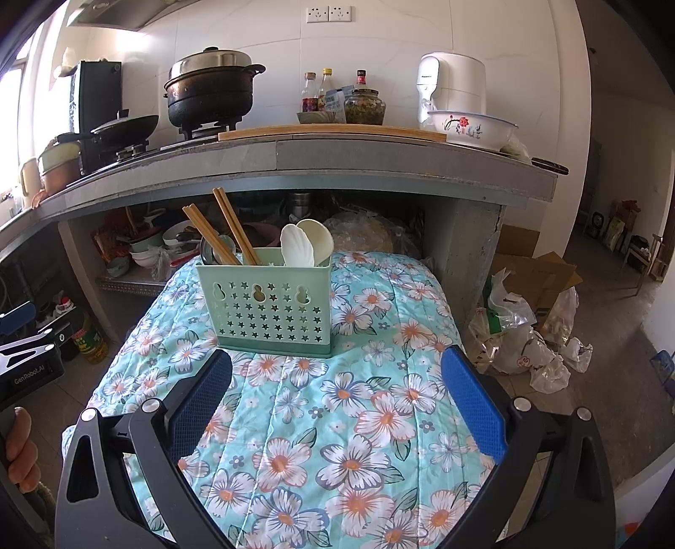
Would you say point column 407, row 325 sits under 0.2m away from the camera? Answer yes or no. No.
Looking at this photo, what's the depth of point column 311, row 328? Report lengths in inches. 13.8in.
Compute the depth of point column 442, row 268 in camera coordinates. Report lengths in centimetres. 62.7cm.
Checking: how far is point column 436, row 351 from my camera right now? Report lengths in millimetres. 354mm.
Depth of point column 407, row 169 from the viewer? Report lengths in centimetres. 43.8cm.
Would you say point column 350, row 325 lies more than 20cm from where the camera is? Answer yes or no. Yes.
